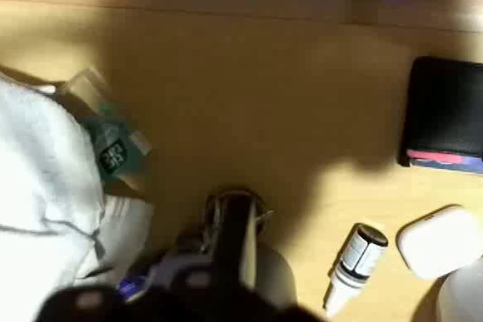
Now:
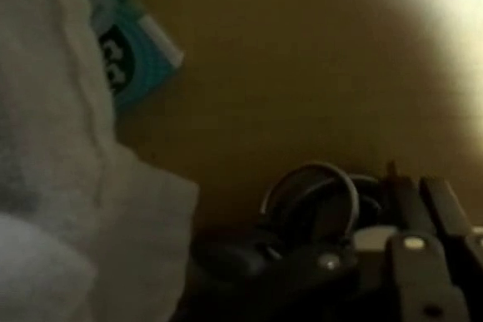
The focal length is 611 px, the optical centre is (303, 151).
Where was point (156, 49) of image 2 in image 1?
[136, 146]
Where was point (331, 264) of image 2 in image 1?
on the gripper
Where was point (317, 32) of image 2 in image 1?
[212, 135]
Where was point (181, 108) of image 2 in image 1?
[151, 168]
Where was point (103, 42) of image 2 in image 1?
[113, 145]
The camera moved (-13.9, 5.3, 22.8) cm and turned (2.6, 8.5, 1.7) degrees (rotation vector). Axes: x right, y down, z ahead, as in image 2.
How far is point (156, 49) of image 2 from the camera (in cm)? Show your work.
Same point in image 1: (136, 146)
Lens distortion: small
Without the rotation = (136, 146) rotated by (-2.6, -8.5, -1.7) degrees = (34, 181)
Parallax in y = 181 - 49 = 132 px
Pixels from centre = 181 - 151 = 30 px
Depth = (focal length × move down - pixels from centre × move ahead) / parallax = (611 × 5.3 - 30 × 22.8) / 132 = (3238.3 - 684) / 132 = 2554.3 / 132 = 19.4 cm
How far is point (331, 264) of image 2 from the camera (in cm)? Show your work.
Same point in image 1: it moves with the camera, so can't triangulate
Depth ≈ 11.9 cm
